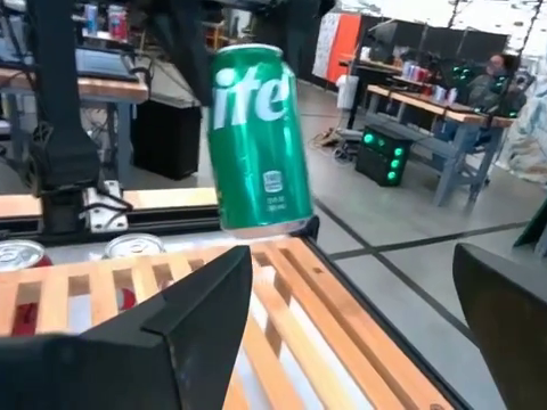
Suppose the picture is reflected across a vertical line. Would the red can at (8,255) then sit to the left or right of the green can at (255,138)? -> right
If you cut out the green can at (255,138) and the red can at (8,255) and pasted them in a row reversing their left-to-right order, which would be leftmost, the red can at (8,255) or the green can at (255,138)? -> the green can
